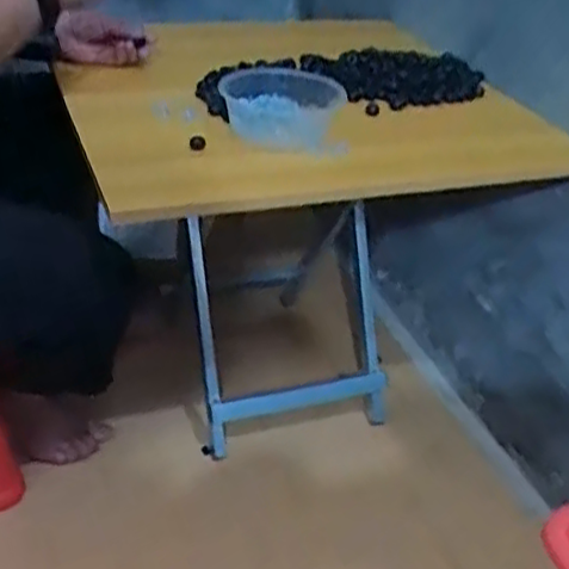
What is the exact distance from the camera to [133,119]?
3.477 ft

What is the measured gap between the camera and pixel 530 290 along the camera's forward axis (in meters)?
1.168

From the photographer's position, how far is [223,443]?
1.165 m

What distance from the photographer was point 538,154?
1005 millimetres

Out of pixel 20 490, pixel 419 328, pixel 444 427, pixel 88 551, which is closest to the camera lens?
pixel 88 551

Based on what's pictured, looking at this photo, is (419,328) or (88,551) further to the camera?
(419,328)

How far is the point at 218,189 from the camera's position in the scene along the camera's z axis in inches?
31.40

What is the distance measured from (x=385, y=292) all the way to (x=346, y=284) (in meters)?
0.176

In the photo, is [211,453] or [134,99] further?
[211,453]

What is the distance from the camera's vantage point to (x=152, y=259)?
1329 mm

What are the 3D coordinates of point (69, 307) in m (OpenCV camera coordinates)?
(-0.310, 0.033, 1.141)

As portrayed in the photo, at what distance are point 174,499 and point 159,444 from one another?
0.110m

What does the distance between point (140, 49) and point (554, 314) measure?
0.724 m

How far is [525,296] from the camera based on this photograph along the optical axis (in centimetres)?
117.9

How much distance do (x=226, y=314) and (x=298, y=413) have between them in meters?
0.259

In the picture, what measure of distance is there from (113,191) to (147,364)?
2.063 feet

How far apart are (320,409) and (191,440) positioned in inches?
8.46

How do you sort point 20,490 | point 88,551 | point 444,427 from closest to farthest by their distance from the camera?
point 88,551 → point 20,490 → point 444,427

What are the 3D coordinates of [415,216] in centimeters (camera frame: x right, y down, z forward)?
(24.3, -12.6, 146.9)

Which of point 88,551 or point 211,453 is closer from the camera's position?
point 88,551

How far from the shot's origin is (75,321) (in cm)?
116.2

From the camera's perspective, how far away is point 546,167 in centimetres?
99.7

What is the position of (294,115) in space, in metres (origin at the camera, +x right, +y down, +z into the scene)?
(0.012, -0.218, 1.021)
